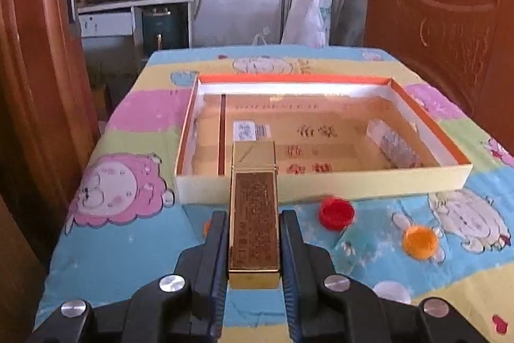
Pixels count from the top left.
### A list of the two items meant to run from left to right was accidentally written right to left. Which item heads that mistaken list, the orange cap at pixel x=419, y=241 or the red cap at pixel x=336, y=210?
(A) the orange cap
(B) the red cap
A

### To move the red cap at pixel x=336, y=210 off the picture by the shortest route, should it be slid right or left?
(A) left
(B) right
B

